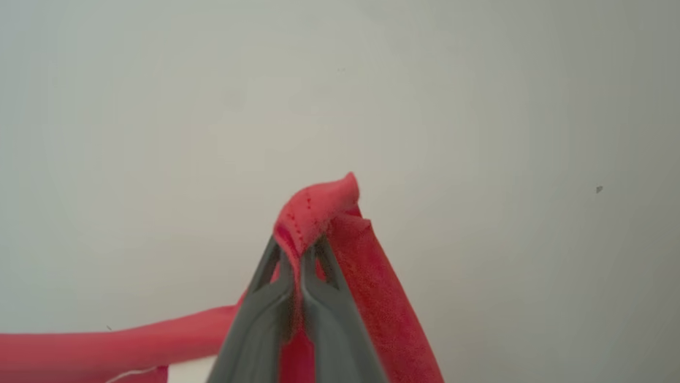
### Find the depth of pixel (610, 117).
330 millimeters.

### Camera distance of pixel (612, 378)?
396 millimeters.

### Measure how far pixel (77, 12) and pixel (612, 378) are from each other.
702 millimeters.

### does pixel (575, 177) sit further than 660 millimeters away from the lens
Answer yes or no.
No.

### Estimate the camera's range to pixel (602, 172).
342 millimeters.

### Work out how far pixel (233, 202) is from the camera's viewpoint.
373 millimeters.

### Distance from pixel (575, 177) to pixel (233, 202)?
330 millimeters.

